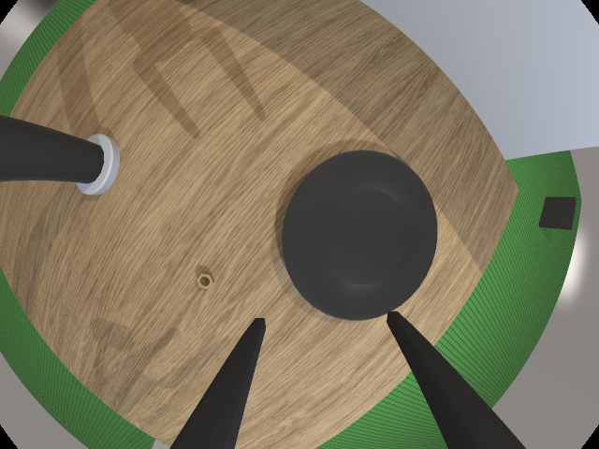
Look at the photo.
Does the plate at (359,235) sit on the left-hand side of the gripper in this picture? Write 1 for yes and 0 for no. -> 0
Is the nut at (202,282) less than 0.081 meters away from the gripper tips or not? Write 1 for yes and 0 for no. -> 0
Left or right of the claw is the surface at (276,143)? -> left
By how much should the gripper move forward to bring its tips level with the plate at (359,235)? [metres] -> 0.173 meters
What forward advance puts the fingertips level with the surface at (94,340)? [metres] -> 0.080 meters
